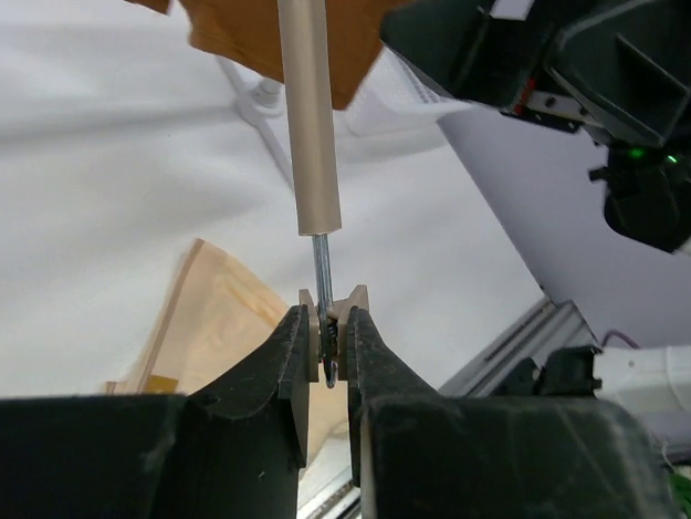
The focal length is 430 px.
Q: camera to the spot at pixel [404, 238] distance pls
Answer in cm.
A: 61.8 centimeters
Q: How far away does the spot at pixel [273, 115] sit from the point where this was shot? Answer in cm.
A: 55.3 centimeters
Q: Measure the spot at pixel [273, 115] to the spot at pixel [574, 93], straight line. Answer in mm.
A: 440 millimeters
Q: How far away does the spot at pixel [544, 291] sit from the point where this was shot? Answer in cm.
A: 80.1 centimeters
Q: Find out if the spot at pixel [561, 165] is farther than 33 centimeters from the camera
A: yes
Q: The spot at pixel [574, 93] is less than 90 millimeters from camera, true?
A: no
